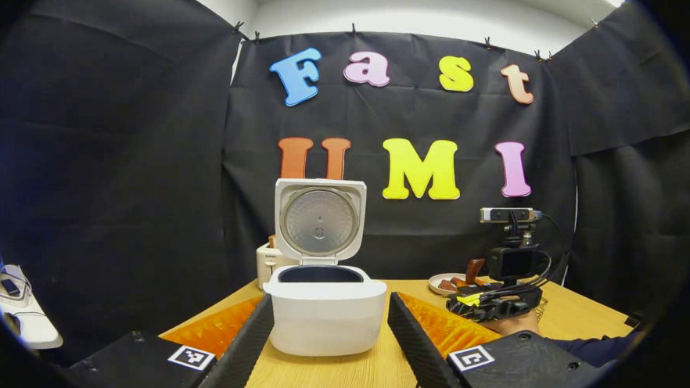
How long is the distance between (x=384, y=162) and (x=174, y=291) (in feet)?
3.461

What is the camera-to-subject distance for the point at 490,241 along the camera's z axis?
0.950m

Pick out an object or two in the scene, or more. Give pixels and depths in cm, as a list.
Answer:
- rice cooker (324,306): 35.4 cm

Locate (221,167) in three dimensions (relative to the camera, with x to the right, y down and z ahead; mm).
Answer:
(-561, -137, 1027)

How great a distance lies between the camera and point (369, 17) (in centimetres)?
114.4

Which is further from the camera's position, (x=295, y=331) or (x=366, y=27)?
(x=366, y=27)

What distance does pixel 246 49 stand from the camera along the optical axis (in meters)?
1.071

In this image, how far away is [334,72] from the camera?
1.073 metres

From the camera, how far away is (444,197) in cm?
99.6

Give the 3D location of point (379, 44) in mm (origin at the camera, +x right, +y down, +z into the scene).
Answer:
(180, -872, 1070)

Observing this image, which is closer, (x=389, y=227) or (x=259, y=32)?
(x=389, y=227)

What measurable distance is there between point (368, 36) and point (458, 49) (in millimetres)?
481

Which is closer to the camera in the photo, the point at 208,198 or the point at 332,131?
the point at 208,198

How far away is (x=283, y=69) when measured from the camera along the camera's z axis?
1073mm

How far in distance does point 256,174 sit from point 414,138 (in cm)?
71.4

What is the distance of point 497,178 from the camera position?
0.945 meters

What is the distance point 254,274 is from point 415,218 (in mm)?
755

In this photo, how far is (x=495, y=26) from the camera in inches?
38.04
